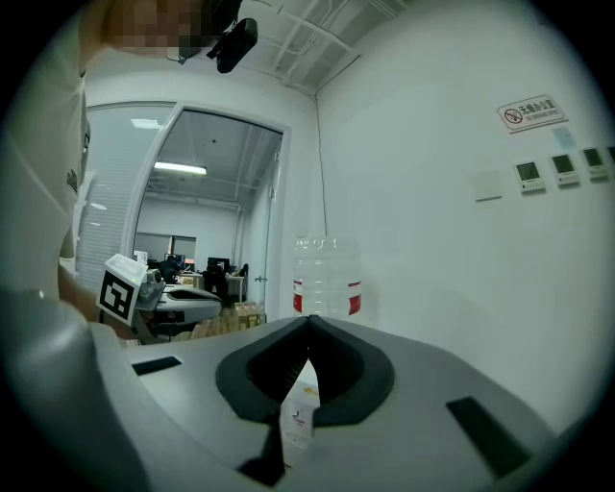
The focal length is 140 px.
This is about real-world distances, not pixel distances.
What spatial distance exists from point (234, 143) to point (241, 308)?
10.253ft

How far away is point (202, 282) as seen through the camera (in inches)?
120.75

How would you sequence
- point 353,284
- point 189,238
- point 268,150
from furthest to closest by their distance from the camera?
1. point 189,238
2. point 268,150
3. point 353,284

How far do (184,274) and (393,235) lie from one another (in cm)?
422.9

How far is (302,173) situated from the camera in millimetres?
1080

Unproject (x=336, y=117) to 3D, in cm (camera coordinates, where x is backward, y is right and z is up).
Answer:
(-86.9, 21.2, 95.6)

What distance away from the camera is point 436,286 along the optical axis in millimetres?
368

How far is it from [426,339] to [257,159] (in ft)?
11.29

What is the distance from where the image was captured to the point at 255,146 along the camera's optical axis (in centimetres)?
235.8

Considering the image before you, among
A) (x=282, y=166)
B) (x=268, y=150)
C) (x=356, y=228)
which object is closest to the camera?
(x=356, y=228)

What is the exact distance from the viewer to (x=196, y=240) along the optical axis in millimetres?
3439

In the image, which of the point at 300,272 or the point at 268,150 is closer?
the point at 300,272

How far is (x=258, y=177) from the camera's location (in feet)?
10.68

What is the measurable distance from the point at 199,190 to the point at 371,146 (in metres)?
4.41

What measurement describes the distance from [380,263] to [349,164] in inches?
22.64

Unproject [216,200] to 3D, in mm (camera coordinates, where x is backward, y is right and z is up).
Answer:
(-3637, -2611, 1280)

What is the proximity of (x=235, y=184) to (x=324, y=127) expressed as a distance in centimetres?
308.7

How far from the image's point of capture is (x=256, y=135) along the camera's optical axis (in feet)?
6.98

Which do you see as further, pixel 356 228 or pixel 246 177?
pixel 246 177

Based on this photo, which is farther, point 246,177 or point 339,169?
point 246,177

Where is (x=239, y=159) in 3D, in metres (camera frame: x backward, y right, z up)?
(-2.848, -1.567, 1.971)

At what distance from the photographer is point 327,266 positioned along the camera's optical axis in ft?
1.39

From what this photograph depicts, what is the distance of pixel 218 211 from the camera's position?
374.3 centimetres
